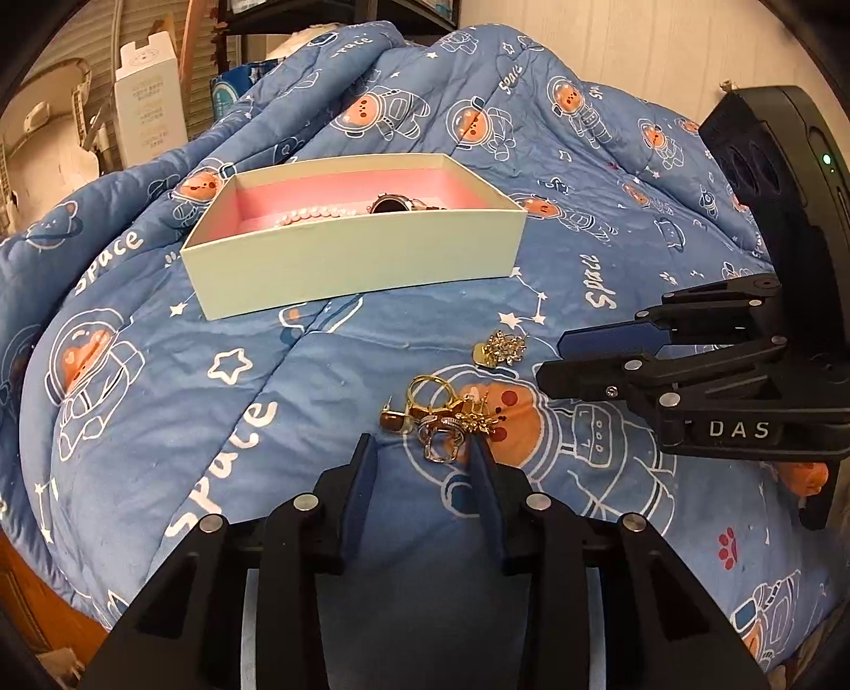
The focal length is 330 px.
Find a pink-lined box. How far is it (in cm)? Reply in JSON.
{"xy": [249, 257], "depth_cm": 14.5}
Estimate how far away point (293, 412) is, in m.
0.127
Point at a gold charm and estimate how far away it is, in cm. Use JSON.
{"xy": [503, 348], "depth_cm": 16.3}
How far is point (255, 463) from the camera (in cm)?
10.8
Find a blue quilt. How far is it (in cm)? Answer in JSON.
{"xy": [146, 415], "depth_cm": 10.8}
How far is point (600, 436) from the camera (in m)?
0.127
